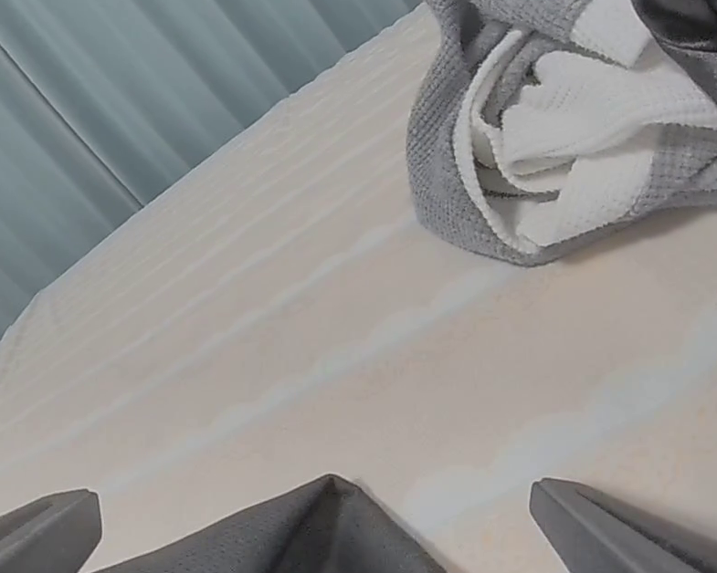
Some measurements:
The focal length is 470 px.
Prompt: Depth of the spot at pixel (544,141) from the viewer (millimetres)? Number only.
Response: 141

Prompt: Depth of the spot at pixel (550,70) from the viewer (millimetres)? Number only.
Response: 139

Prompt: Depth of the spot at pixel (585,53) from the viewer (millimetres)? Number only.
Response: 130

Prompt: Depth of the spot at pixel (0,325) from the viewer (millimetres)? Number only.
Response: 1631

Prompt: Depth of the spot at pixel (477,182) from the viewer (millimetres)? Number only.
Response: 161

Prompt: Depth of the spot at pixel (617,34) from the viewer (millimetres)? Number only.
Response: 115

